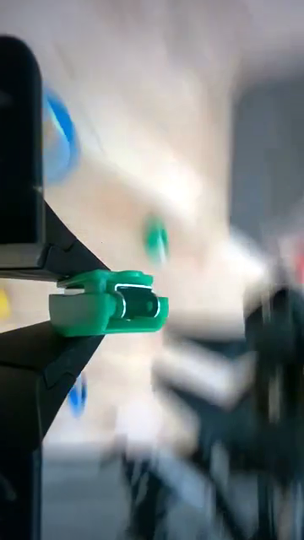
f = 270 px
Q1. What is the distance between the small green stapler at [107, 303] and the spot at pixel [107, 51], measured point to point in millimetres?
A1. 240

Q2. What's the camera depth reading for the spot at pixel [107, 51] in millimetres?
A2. 217

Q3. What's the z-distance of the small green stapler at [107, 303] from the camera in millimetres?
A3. 67

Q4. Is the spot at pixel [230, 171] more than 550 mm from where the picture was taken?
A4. nope

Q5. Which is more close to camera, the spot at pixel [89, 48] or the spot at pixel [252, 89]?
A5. spot at pixel [89, 48]

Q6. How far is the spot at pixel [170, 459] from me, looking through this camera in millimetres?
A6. 563

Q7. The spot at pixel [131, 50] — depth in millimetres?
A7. 223

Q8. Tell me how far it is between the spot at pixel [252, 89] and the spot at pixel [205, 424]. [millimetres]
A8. 300

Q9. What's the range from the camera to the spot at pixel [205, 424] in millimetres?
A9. 153

